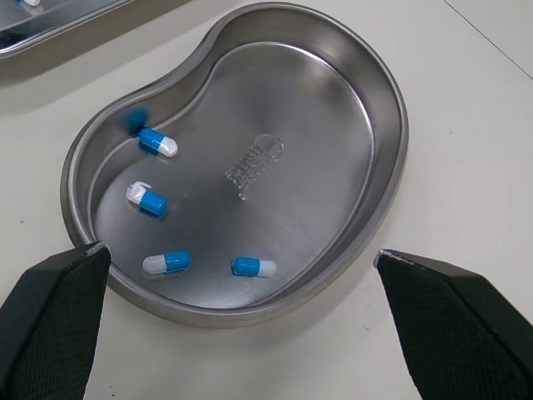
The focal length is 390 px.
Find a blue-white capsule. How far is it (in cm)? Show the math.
Pixel: (170, 262)
Edges: (142, 265), (190, 260)
Span in the image = √((190 − 142)² + (265 − 260)²) = 48 px
Physical span ≈ 1.9 cm
Depth = focal length × physical span / span in the image = 390 × 1.9 / 48 = 15.4 cm
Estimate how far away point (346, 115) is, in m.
0.207
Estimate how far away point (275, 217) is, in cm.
18.1
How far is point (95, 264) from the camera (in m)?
0.091
